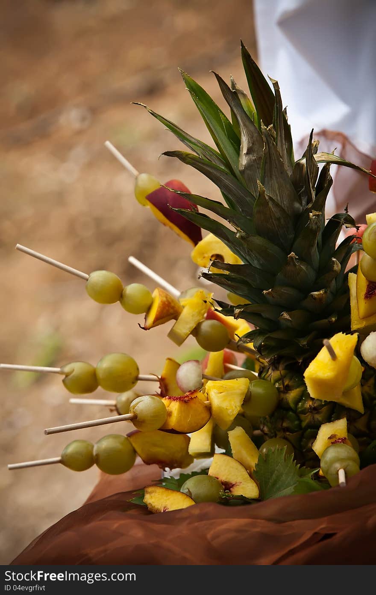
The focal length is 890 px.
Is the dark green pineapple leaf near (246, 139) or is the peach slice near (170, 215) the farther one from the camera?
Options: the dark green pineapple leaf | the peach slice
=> the peach slice
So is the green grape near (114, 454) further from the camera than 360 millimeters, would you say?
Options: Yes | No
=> Yes
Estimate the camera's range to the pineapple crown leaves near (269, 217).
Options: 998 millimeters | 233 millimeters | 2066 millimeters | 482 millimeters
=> 482 millimeters
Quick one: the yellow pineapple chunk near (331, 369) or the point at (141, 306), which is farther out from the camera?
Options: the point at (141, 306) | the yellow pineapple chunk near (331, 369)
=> the point at (141, 306)
